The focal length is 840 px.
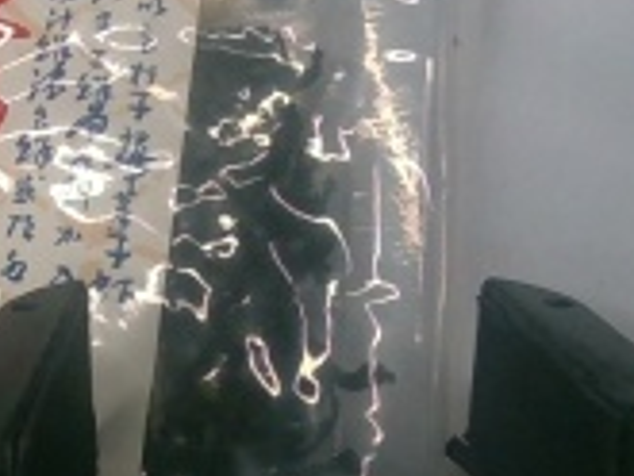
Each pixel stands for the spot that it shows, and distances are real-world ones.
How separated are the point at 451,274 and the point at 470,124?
0.026 meters

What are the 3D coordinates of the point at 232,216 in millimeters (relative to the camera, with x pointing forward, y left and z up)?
(115, 12, 3)

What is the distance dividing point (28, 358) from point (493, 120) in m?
0.089

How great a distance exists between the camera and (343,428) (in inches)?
4.07

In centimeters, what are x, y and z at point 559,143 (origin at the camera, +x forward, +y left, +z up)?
(13.4, -3.6, 1.4)

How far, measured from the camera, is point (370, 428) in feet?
0.339

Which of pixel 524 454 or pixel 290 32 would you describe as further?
pixel 290 32

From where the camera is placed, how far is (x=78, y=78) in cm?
12.3

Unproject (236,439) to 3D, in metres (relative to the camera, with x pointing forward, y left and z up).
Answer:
(0.102, 0.010, -0.025)

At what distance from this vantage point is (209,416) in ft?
0.339

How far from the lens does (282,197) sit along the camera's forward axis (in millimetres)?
117

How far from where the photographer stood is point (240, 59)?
125 millimetres

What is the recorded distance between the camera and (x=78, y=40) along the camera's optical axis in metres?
0.125

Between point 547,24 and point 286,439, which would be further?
point 547,24

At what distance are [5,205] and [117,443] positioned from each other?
3.8cm

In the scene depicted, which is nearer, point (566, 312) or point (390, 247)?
point (566, 312)

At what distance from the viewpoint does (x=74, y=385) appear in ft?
0.265

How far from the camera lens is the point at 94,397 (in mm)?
104

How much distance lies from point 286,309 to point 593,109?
60 mm

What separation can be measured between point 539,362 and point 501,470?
0.052 feet

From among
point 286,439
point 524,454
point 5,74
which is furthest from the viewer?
point 5,74

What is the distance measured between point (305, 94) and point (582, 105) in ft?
0.144

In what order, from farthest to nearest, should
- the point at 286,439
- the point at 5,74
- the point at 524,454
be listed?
the point at 5,74
the point at 286,439
the point at 524,454
